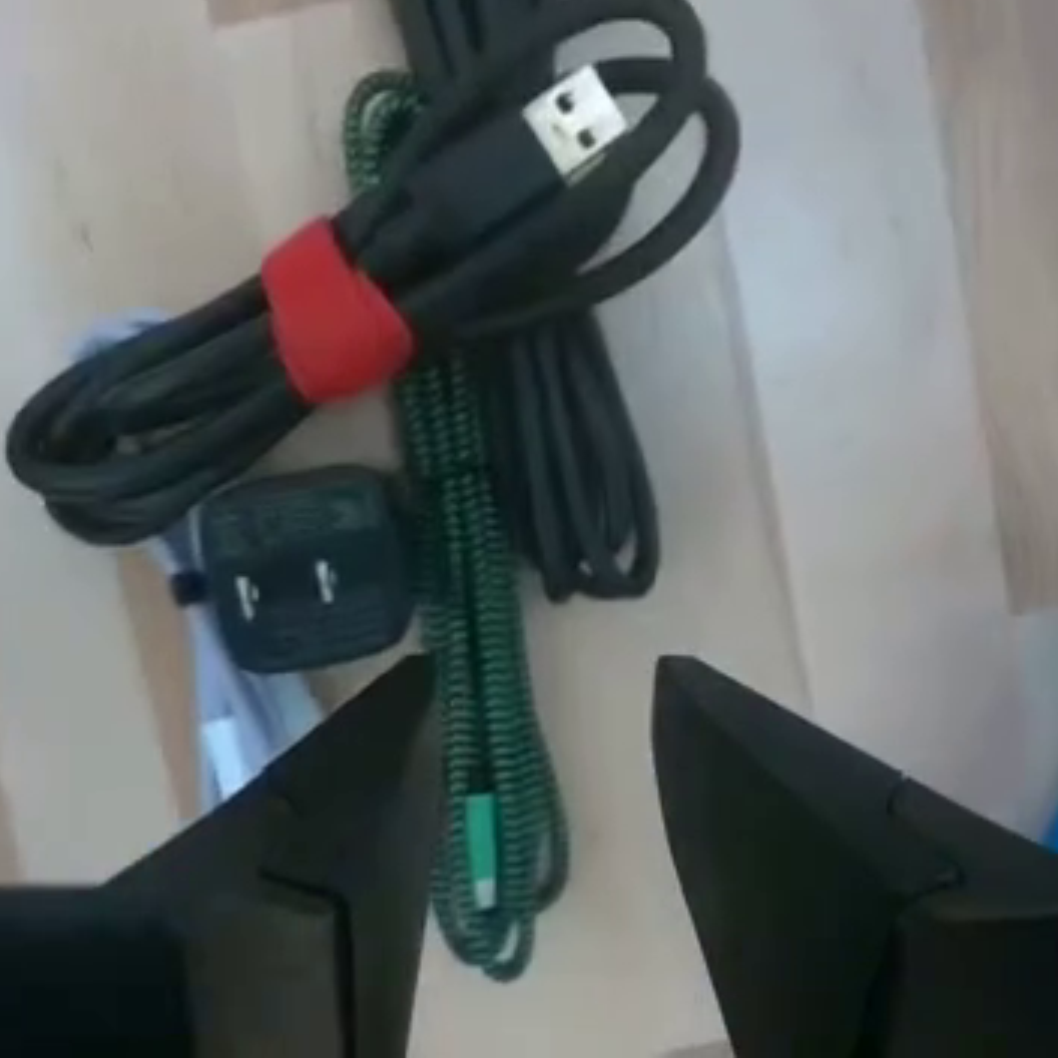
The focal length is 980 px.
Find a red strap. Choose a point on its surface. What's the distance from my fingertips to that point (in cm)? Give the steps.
Where the fingertips would meet: pixel (551, 692), depth ≈ 10.9 cm
Red strap: pixel (344, 338), depth ≈ 14.8 cm
Forward = object depth − fingertip depth = 14.8 − 10.9 = 3.9 cm
Right of the fingertips ≈ -2.8 cm
Down from the fingertips ≈ -4.7 cm
Distance = √(forward² + right² + down²) = √(3.9² + (-2.8)² + (-4.7)²) = 6.7 cm
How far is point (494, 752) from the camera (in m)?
0.19
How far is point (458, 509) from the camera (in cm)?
18.4
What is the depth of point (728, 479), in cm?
19.6
